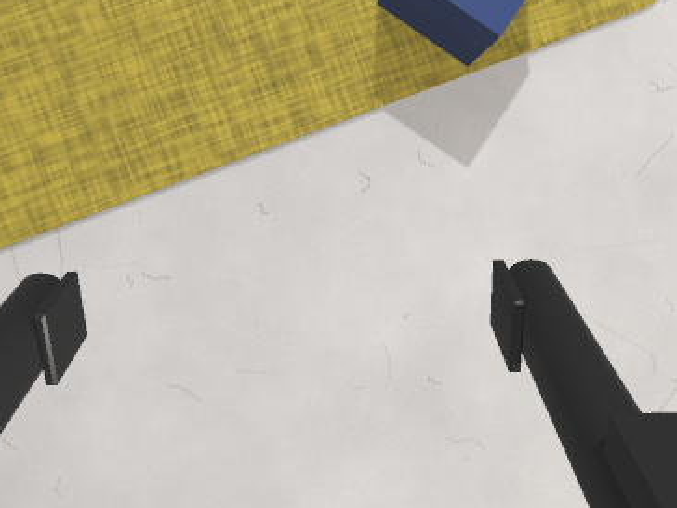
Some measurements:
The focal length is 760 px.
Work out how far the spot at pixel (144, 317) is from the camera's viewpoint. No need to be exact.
approximately 0.24 m

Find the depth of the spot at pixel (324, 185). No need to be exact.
approximately 0.24 m

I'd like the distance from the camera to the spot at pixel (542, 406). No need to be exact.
approximately 0.25 m

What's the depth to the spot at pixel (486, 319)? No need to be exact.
approximately 0.24 m

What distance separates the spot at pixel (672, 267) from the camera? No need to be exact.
approximately 0.25 m

